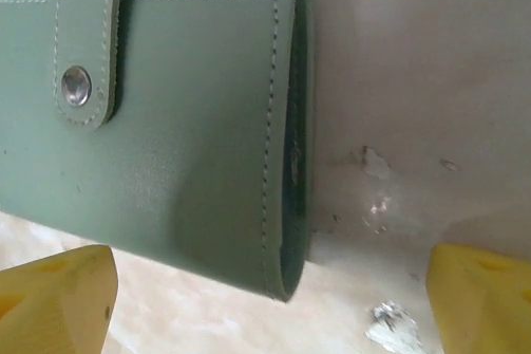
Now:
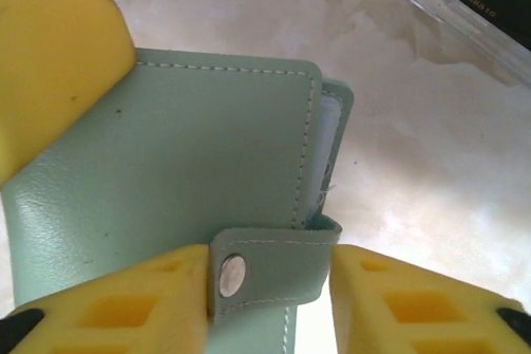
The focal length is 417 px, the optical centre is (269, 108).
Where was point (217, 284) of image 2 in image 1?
moved
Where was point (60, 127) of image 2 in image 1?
moved
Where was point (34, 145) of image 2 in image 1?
moved
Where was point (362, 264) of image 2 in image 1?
on the gripper
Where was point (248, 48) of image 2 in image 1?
out of view
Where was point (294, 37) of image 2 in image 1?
out of view
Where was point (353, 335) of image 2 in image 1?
on the gripper
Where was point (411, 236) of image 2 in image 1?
out of view
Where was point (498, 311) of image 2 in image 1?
on the gripper
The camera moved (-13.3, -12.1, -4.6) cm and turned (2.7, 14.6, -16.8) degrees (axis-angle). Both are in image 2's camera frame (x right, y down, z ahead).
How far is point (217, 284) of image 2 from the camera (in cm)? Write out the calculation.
Match in image 1: it moved, so can't triangulate
Estimated depth ~ 9.1 cm
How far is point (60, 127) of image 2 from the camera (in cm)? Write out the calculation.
Match in image 1: it moved, so can't triangulate
Estimated depth ~ 6.6 cm
